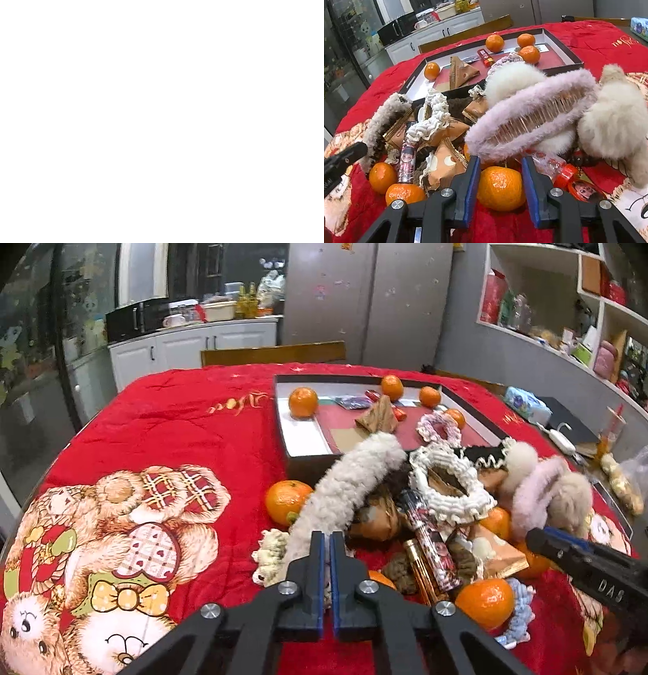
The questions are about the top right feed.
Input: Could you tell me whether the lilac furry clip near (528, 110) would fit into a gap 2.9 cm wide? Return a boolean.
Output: False
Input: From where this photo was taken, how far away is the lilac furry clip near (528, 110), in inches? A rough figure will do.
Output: 5
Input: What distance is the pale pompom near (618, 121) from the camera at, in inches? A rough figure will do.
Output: 4
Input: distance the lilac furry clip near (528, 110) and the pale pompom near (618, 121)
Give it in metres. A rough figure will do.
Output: 0.07
